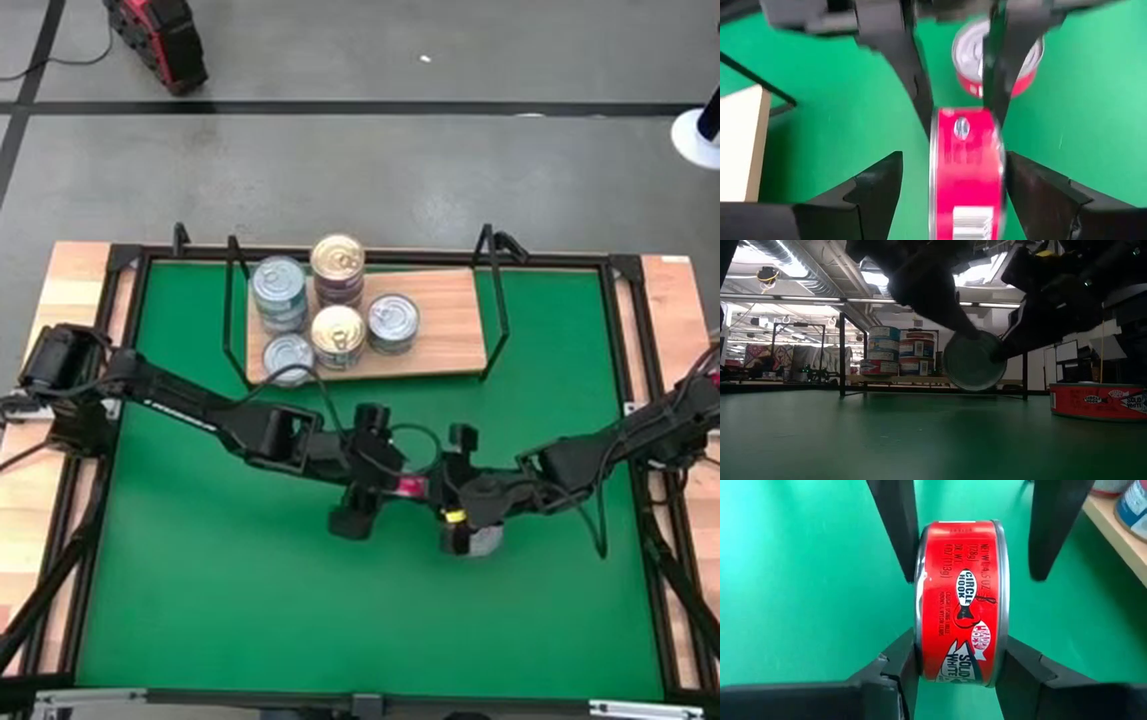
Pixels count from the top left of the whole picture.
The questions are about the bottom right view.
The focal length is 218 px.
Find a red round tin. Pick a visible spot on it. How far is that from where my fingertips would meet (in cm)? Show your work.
Where the fingertips would meet: pixel (954, 636), depth ~ 10.9 cm
Red round tin: pixel (958, 600), depth ~ 7.9 cm
Forward = object depth - fingertip depth = 7.9 - 10.9 = -3.0 cm
Right of the fingertips ~ -0.1 cm
Down from the fingertips ~ -1.8 cm
Total distance = sqrt(forward**2 + right**2 + down**2) = sqrt((-3.0)**2 + (-0.1)**2 + (-1.8)**2) = 3.5 cm
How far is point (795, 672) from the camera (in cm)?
15.3
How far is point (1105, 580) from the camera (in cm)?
23.4
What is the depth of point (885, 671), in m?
0.063
